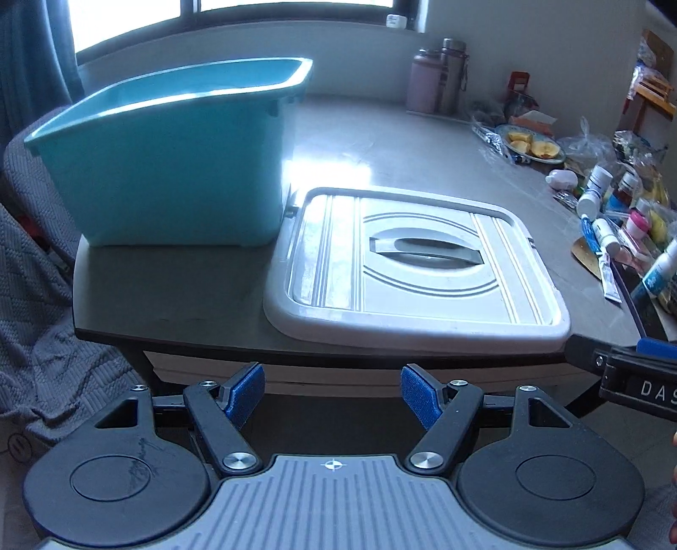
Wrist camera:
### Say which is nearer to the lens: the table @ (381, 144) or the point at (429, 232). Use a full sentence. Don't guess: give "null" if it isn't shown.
Looking at the table @ (381, 144) and the point at (429, 232), what sits nearer the lens is the point at (429, 232).

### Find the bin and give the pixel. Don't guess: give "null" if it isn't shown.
(169, 157)

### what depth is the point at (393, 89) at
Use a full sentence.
The point at (393, 89) lies at roughly 81.2 cm from the camera.

